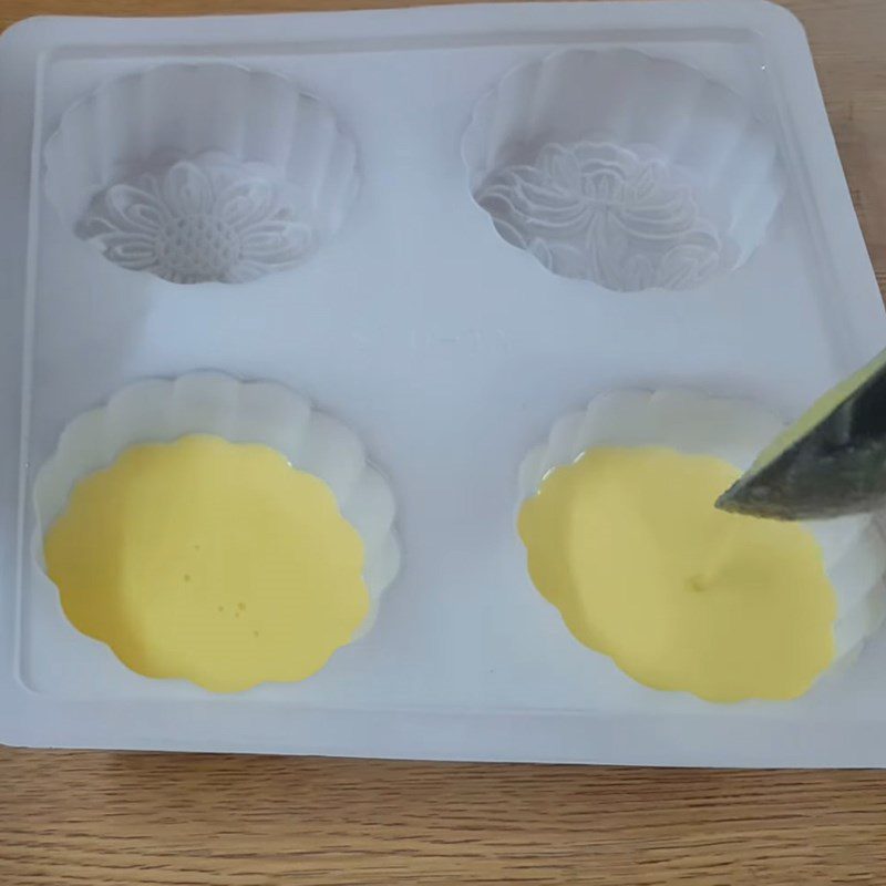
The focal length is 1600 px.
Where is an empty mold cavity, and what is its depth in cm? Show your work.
Location: (622, 168)
Edge pixels: (465, 133), (778, 206)
Size in the image = √((778 - 465)² + (206 - 133)²) = 321 px
True size ≈ 7.9 cm
Distance = focal length × true size / size in the image = 1600 × 7.9 / 321 = 39.4 cm
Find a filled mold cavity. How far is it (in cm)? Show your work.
Location: (216, 533)
Edge pixels: (37, 493), (395, 569)
Size in the image = √((395 - 37)² + (569 - 493)²) = 366 px
True size ≈ 7.9 cm
Distance = focal length × true size / size in the image = 1600 × 7.9 / 366 = 34.5 cm
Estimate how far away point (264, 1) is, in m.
0.391
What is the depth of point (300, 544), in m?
0.349
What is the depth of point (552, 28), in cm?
38.4
